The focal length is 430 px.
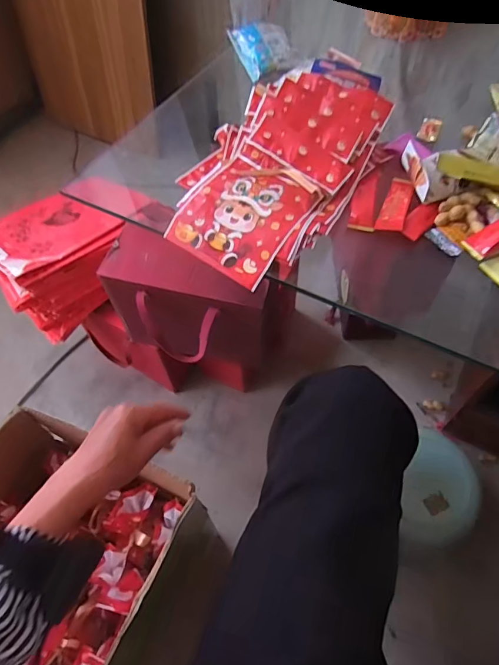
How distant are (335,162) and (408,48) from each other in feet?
1.760

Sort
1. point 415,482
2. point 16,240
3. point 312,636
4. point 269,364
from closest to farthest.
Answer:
point 312,636 < point 415,482 < point 16,240 < point 269,364

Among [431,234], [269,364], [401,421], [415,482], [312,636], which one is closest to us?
[312,636]

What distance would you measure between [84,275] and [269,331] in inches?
16.83

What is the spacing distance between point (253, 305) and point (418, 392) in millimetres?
495

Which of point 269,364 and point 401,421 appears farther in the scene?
point 269,364

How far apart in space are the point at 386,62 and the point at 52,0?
2.934ft

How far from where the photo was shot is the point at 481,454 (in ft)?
2.623

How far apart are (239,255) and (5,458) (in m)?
0.443

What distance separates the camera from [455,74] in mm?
875

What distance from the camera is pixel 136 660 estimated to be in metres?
0.548

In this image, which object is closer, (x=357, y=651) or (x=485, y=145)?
(x=357, y=651)

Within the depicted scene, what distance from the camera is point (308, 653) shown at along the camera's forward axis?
1.133 ft

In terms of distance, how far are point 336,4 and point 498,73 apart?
1.218 feet

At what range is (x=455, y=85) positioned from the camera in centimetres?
88.2

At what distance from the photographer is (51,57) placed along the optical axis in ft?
4.183

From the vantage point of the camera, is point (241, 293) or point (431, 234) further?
point (241, 293)

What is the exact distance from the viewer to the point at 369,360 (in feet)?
3.161

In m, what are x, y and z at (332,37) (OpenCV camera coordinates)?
(0.184, -0.656, 0.961)

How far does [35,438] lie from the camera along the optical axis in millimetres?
659

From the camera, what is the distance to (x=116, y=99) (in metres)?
1.261

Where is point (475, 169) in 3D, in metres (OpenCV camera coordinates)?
(0.276, -0.200, 0.527)

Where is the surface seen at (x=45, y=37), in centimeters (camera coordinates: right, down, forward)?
(-58.2, -83.8, 122.7)
